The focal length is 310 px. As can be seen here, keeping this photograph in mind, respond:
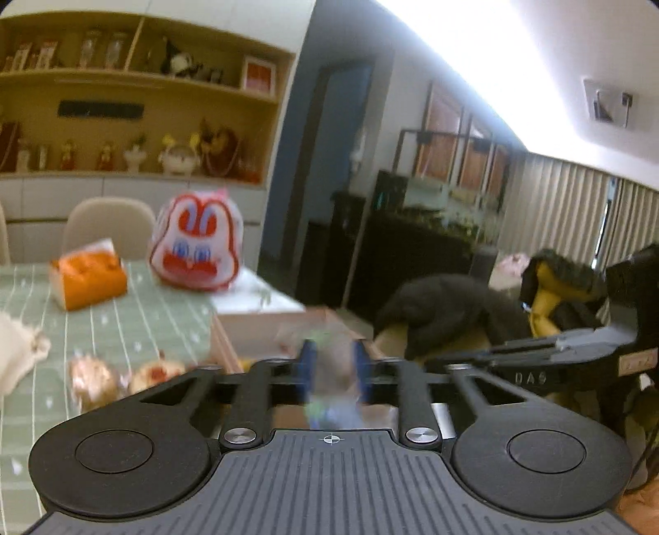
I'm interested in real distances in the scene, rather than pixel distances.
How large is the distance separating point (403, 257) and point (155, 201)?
5.432 ft

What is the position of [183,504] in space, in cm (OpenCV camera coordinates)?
(-2.6, 4.1, 3.9)

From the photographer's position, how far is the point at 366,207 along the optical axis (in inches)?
93.70

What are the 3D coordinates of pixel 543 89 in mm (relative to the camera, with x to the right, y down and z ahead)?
(2173, -1867, 2163)

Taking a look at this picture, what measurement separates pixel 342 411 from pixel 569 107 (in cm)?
381.3

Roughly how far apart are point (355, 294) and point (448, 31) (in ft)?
7.806

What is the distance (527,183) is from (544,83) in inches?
76.83

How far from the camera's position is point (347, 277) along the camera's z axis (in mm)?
2634

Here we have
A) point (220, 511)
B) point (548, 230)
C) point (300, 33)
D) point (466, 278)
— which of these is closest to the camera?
point (220, 511)

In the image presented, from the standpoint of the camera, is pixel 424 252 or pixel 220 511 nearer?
pixel 220 511

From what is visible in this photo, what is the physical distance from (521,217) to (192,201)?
180.61 inches

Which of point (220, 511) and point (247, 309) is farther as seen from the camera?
point (247, 309)

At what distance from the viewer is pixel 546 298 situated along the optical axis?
1.719m

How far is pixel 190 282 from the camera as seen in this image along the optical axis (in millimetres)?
596

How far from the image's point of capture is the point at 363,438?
0.200 ft

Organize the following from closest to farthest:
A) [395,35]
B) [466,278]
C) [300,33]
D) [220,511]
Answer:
[220,511] < [466,278] < [300,33] < [395,35]

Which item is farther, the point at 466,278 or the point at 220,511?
the point at 466,278

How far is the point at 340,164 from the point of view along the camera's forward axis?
8.716 ft

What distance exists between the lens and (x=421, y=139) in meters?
2.340

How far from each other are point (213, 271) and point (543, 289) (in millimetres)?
2052

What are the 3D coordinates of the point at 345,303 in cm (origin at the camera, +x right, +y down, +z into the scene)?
(13.3, 27.3, 269.9)

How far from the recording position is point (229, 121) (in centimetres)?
150.3

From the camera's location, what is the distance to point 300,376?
0.096 m
